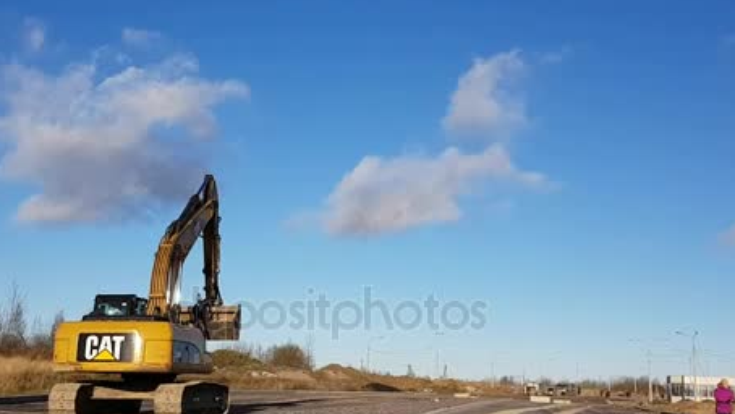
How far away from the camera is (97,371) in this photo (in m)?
20.7

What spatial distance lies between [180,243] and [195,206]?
6.55 feet

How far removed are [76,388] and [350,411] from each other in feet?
38.3

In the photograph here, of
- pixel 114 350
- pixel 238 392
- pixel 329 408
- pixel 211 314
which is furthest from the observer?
pixel 238 392

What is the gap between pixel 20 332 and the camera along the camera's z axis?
75520mm

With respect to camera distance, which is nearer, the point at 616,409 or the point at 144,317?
the point at 144,317

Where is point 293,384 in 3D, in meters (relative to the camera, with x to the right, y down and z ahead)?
(-6.78, 16.30, 76.42)

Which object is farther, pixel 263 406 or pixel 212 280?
pixel 263 406

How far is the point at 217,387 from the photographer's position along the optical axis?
23918 millimetres

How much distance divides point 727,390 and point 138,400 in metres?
17.9

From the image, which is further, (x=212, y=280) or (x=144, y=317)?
(x=212, y=280)

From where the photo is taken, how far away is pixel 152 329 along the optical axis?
20.5 m

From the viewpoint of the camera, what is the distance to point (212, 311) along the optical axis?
25.3m

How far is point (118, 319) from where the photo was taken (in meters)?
21.3

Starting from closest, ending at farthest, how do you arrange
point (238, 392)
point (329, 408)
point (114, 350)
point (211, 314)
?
point (114, 350), point (211, 314), point (329, 408), point (238, 392)

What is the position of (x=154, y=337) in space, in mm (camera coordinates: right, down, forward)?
(-5275, 3233, 20460)

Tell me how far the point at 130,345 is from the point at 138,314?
1.59 metres

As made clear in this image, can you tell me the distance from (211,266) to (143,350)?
238 inches

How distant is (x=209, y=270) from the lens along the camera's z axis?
26.2 metres

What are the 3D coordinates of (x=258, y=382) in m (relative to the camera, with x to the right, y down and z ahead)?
(-9.42, 15.15, 71.55)

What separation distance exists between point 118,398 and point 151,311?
8.20ft

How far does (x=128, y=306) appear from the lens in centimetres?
2190

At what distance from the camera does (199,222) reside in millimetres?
24883
